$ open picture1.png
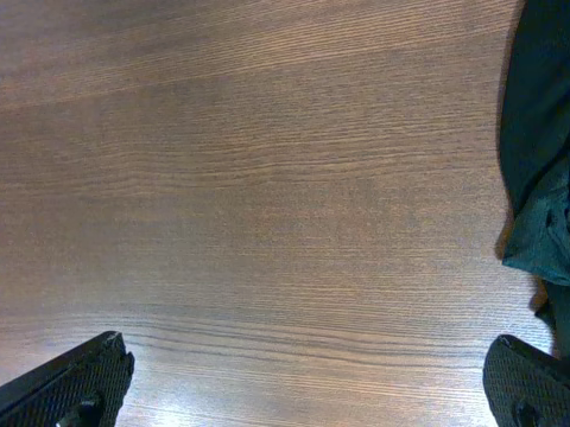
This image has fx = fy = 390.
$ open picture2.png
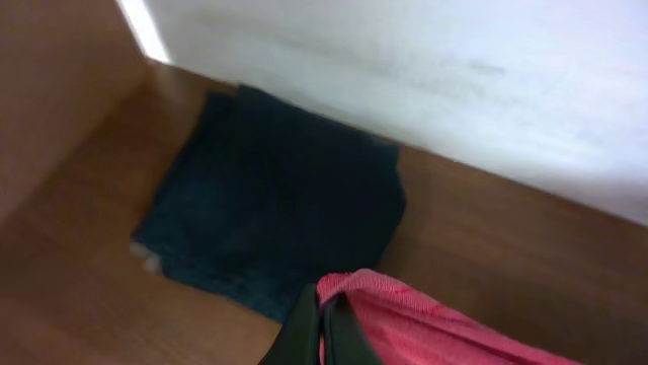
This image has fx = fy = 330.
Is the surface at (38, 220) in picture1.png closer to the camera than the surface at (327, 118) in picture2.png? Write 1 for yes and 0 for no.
1
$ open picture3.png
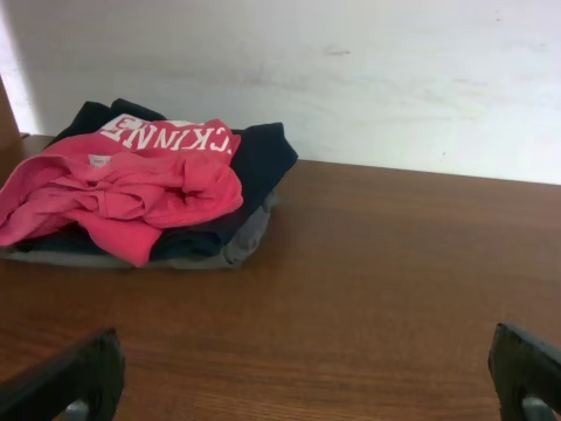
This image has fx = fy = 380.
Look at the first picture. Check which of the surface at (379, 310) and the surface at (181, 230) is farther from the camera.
the surface at (181, 230)
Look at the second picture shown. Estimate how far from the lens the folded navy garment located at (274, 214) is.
about 39.1 cm
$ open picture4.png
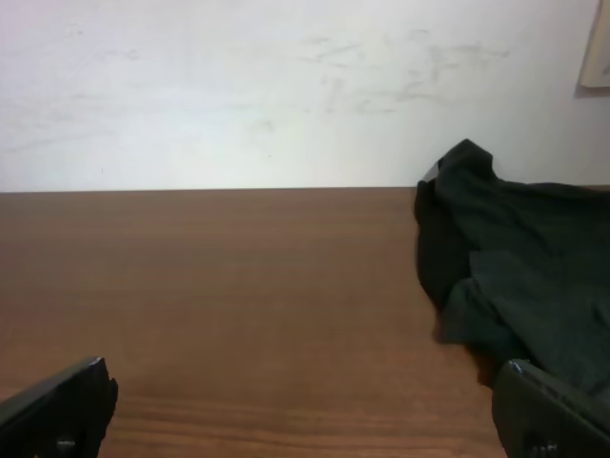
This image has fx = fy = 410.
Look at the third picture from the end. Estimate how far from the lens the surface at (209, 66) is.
about 56.7 cm
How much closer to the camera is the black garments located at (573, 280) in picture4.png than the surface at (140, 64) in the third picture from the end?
17.9 cm
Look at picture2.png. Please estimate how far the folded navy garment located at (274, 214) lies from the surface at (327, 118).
about 22.9 cm
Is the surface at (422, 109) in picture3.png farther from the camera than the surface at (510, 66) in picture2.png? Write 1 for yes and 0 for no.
1
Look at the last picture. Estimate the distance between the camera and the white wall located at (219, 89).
about 56.7 cm
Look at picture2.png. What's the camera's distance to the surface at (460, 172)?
about 50.8 cm
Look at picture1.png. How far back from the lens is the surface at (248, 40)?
about 35.8 cm
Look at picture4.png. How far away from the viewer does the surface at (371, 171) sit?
about 61.4 cm
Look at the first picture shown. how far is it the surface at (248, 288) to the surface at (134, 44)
about 27.2 cm
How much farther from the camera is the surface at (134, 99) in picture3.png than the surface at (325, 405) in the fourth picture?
33.9 cm
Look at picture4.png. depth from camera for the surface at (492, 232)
about 44.9 cm
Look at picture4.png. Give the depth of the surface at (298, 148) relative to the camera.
about 60.3 cm
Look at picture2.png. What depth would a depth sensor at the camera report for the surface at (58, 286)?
about 39.7 cm
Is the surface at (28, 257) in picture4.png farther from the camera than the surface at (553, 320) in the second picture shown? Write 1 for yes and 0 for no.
1
